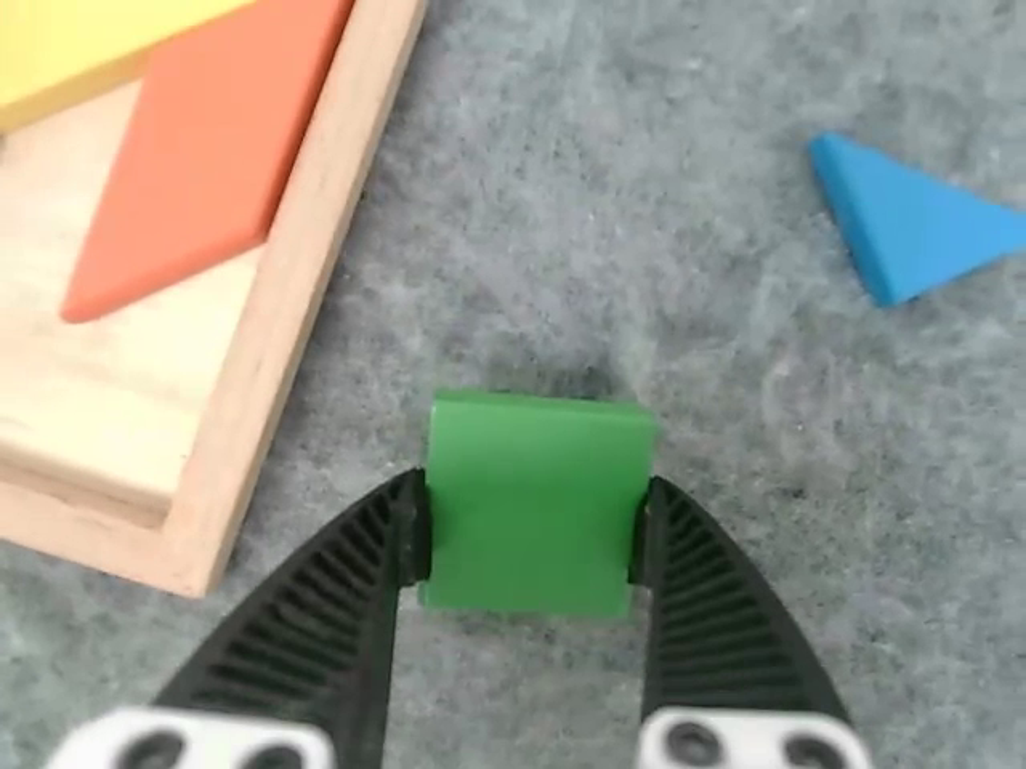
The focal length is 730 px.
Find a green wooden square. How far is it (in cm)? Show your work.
Location: (537, 513)
Opposite edges: (528, 610), (545, 400)
Size in pixels = √((545 - 528)² + (610 - 400)²) = 211 px
Real size ≈ 3.7 cm
Depth = focal length × real size / size in pixels = 730 × 3.7 / 211 = 12.8 cm
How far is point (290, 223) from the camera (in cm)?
12.8
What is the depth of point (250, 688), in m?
0.08
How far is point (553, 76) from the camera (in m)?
0.14
